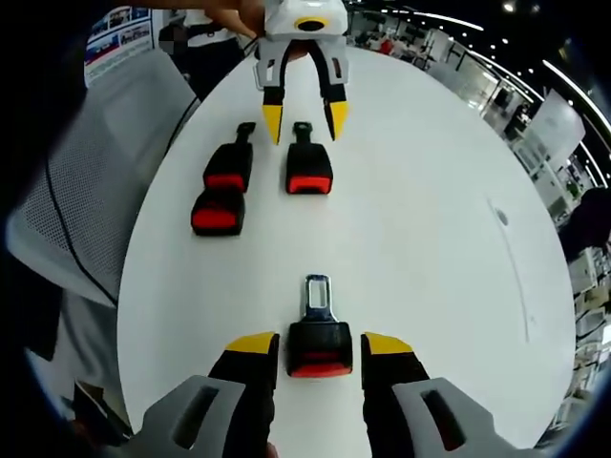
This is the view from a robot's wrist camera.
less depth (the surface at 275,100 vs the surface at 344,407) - The surface at 344,407
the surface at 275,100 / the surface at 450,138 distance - 44 centimetres
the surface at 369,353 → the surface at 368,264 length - 12 centimetres
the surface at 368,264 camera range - 20 centimetres
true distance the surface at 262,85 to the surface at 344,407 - 33 centimetres
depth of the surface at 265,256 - 19 centimetres
